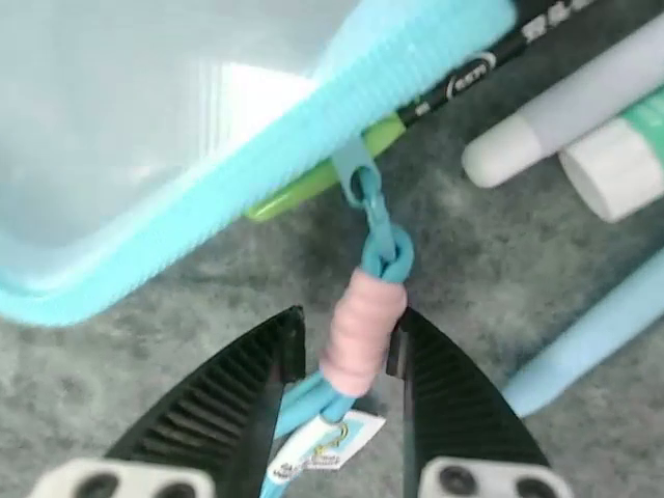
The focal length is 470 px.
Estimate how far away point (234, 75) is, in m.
0.105
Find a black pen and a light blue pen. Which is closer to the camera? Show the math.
Black pen: pixel (468, 78), depth ≈ 10.0 cm
Light blue pen: pixel (590, 343), depth ≈ 12.5 cm
Depths: 10.0 < 12.5
Answer: black pen
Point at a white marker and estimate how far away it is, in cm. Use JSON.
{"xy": [581, 114], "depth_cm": 10.1}
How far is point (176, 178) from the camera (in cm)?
11.6
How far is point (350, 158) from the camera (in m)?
0.104
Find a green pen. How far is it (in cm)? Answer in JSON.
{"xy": [310, 186], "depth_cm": 11.1}
